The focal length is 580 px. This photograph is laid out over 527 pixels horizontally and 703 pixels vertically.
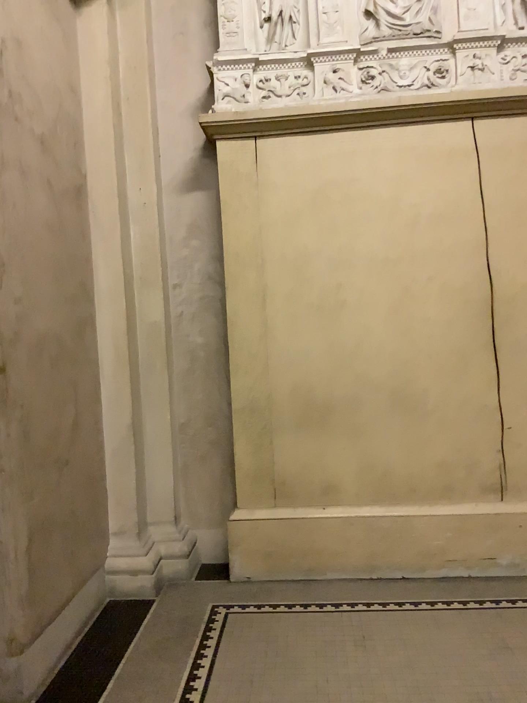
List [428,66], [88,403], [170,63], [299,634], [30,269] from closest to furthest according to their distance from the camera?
[30,269] → [299,634] → [88,403] → [428,66] → [170,63]

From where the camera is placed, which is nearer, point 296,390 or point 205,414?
point 296,390

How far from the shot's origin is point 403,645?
2.59 m

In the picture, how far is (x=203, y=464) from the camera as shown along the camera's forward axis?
3654 millimetres

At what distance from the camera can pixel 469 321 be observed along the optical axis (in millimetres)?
3279

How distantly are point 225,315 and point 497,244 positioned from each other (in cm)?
157

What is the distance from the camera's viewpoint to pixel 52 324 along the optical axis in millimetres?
2680

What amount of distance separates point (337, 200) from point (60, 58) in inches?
63.7

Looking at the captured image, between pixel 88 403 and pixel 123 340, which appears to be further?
pixel 123 340

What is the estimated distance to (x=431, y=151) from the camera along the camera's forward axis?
3268 mm

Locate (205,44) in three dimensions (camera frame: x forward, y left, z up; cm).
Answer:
(365, 35, 187)

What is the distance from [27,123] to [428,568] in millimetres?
3036

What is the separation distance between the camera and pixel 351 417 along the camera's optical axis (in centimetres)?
335

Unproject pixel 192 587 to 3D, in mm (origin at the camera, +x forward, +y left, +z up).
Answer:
(3270, 393, -1363)

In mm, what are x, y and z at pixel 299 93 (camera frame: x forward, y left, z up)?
(3338, -210, 1429)

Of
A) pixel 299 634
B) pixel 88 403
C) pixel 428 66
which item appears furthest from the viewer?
pixel 428 66

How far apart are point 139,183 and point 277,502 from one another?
2.03 m

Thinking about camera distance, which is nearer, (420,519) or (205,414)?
(420,519)

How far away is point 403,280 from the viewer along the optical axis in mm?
3301

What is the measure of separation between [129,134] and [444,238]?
6.27 feet

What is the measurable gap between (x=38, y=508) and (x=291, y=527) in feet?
4.74

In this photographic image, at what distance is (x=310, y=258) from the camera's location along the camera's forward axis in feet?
11.0

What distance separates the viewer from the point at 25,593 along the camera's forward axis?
2.38m
